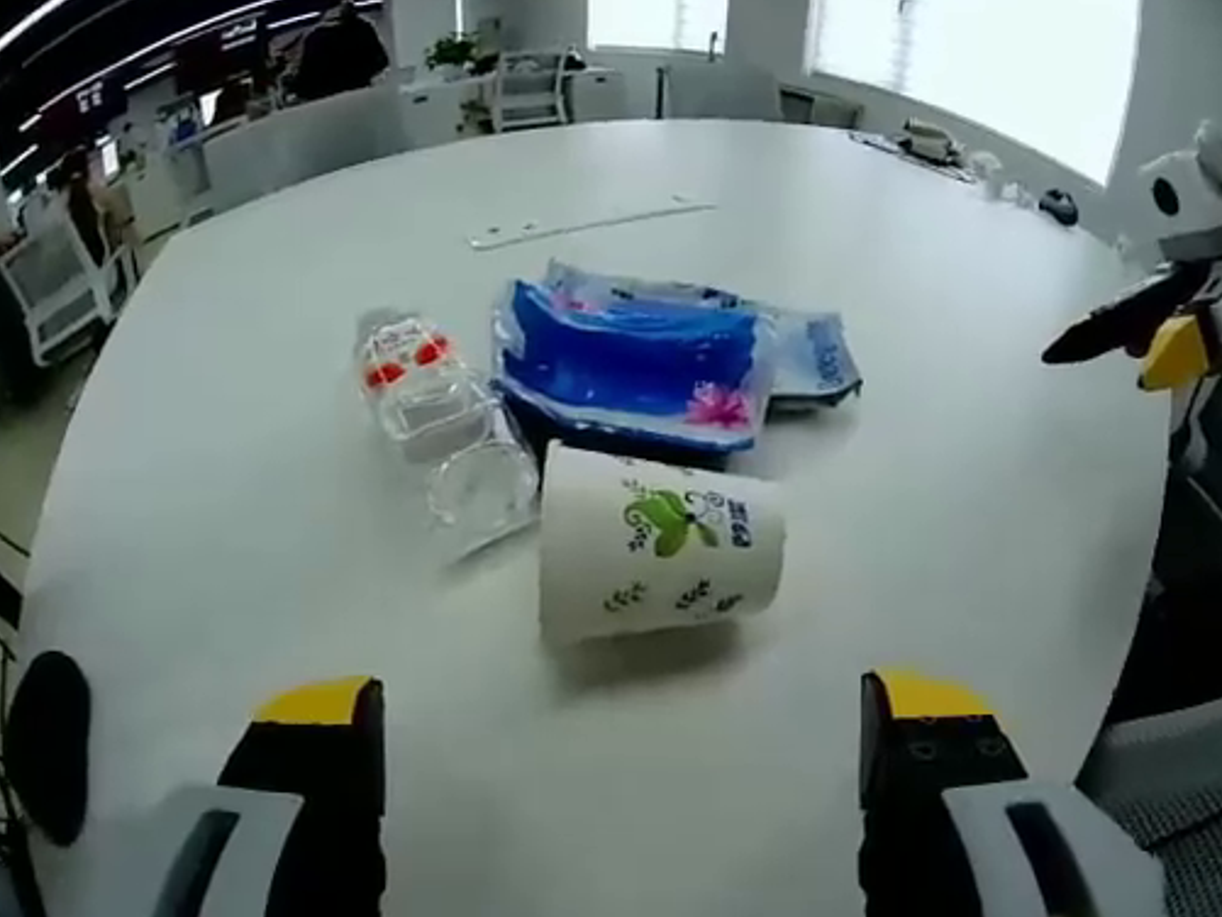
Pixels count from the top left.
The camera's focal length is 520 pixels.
The true width of the paper cup is 2.1 inches.
Along the camera's viewing axis, the paper cup is 6.3 inches out.
